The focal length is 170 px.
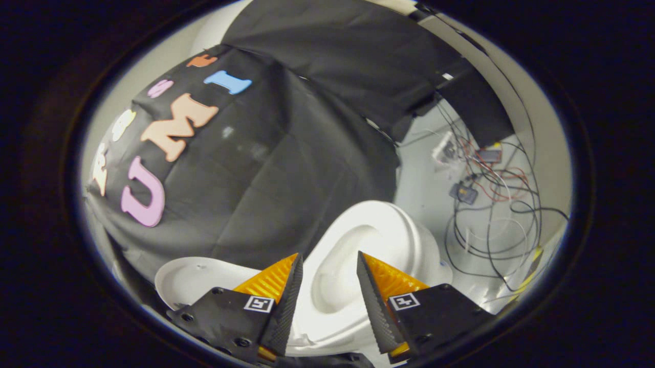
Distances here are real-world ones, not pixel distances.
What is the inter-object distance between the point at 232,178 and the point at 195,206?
21.8 cm

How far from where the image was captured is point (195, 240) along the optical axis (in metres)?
0.496

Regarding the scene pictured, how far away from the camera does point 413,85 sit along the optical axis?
70.6 cm

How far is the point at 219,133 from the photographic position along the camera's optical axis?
58.7 cm

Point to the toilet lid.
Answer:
[197,276]

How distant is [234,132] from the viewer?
62.7 centimetres

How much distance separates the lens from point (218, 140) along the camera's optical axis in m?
0.585

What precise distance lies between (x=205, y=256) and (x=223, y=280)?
0.276 m

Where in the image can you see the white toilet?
(378,240)

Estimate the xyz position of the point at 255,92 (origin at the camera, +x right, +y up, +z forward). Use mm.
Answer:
(-409, 605, 683)

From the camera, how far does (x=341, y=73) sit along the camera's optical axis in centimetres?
77.3

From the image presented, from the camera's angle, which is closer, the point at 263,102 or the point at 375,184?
the point at 263,102

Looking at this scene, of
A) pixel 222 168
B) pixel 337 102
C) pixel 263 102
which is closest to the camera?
pixel 222 168

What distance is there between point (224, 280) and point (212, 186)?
437mm

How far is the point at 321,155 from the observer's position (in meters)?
0.826

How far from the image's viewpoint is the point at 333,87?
868mm

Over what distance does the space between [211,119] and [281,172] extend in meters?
0.466

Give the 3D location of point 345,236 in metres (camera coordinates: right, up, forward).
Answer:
(0.035, -0.130, 0.396)

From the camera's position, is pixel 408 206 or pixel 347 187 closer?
pixel 408 206
